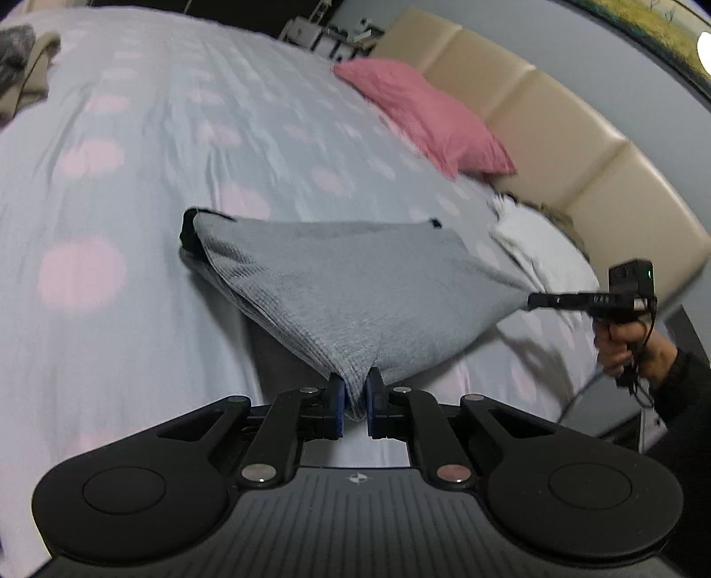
Input: Less than 40 centimetres between the lens and the surface at [270, 306]? True or false?
Output: true
Input: When you look at this photo, can you tell me which of the two, the surface at [260, 499] or the surface at [441, 111], is positioned farther away from the camera that took it?
Output: the surface at [441, 111]
Input: Straight-line distance, the surface at [443, 503] to the surface at [270, 306]? A rough figure will do.
Output: ~15 centimetres
Input: From this vantage point, how far off is the surface at [575, 217]? A rough figure will do.
Output: ~93 centimetres
Input: Tell me how far into the scene the surface at [113, 434] sits, measured from the camera. A rough figure will do.
Output: ~14 centimetres
Input: Between the surface at [277, 194] and the surface at [443, 503], which is at greater depth?
Output: the surface at [277, 194]
Input: The surface at [113, 434] from the surface at [277, 194], distance? A rough figure will do.
Output: ~30 centimetres
Input: The surface at [441, 111] and the surface at [260, 499]: distance? A rough figure will do.
Output: ~109 centimetres
